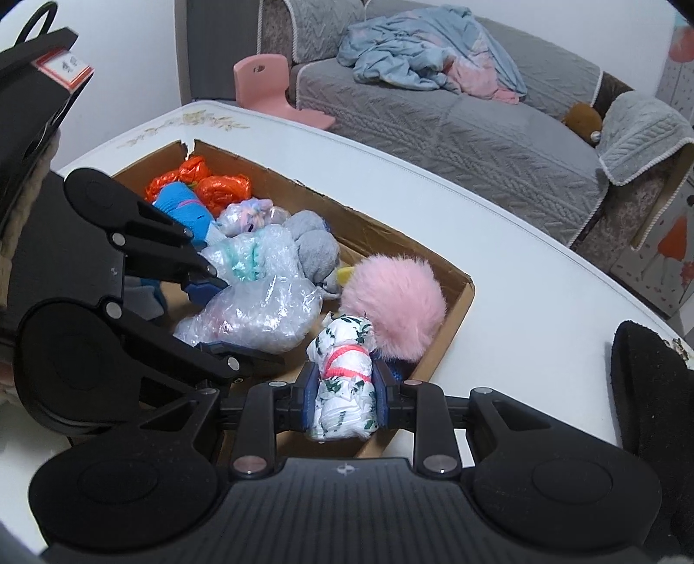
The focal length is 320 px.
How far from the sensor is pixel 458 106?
87.9cm

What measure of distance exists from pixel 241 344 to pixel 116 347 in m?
0.072

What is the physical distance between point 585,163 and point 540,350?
0.904 m

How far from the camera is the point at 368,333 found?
14.3 centimetres

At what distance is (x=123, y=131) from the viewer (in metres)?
1.015

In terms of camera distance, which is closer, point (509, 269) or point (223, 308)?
point (223, 308)

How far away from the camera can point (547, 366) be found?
21.4 cm

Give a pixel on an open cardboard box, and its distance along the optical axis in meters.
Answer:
(389, 231), 0.220 meters

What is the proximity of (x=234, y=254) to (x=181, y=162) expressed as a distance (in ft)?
0.613

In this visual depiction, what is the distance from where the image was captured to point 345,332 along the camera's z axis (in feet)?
0.461

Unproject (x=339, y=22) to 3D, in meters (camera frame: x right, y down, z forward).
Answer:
(-0.020, -1.172, 1.037)

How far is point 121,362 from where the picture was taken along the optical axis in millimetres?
90

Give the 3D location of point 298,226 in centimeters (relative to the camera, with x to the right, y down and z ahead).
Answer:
(-3.2, -4.6, 22.1)

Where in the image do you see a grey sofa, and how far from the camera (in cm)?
(477, 130), 84.5 cm

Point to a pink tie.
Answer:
(347, 373)

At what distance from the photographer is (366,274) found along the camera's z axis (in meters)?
0.180

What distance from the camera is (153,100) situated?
3.474 ft

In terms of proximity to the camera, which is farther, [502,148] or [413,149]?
[413,149]

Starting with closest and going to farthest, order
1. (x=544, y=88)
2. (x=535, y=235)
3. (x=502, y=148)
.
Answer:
(x=535, y=235)
(x=502, y=148)
(x=544, y=88)

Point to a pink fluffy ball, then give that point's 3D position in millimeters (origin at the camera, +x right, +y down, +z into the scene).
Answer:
[397,303], at (28, 6, 171)

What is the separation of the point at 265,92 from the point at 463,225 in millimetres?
1015
